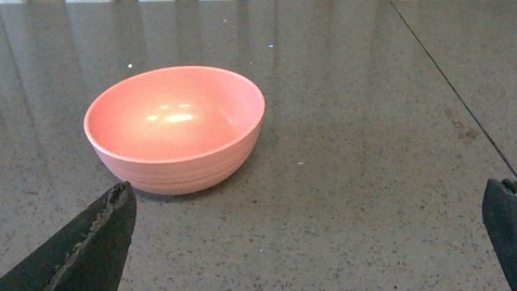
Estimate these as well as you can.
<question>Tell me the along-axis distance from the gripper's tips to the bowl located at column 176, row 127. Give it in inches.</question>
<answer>9.9 inches</answer>
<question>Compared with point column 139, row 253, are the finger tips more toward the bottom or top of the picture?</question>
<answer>top</answer>
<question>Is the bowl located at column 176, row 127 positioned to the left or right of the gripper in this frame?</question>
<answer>left</answer>
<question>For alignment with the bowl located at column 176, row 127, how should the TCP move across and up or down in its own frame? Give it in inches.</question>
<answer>3.4 inches to the left and 6.1 inches down</answer>
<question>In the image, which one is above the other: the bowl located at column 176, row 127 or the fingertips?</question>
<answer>the bowl located at column 176, row 127</answer>
